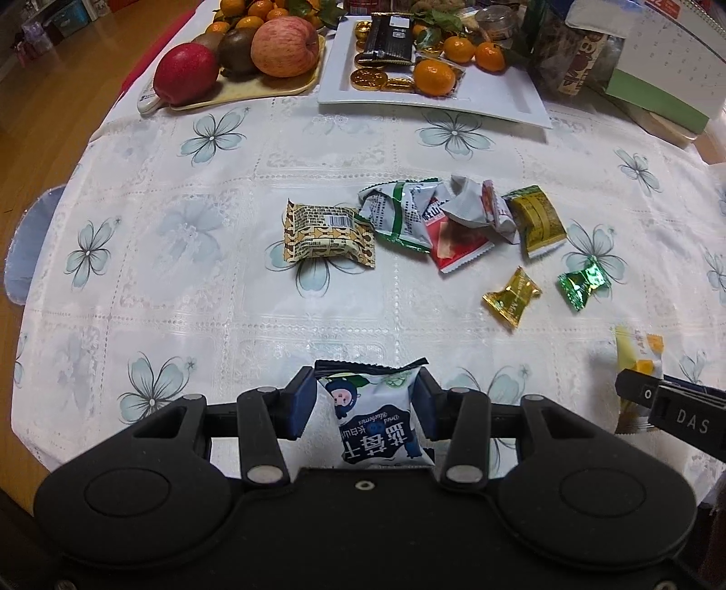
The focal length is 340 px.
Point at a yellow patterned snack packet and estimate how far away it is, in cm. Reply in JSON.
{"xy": [316, 230], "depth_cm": 24.0}
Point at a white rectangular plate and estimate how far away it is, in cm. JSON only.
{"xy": [507, 95], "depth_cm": 32.7}
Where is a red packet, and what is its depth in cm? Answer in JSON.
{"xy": [457, 244], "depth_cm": 25.3}
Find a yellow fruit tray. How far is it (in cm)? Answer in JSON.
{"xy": [258, 85], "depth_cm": 33.1}
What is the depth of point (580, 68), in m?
0.277
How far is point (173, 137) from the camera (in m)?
0.310
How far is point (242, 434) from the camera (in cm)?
7.6
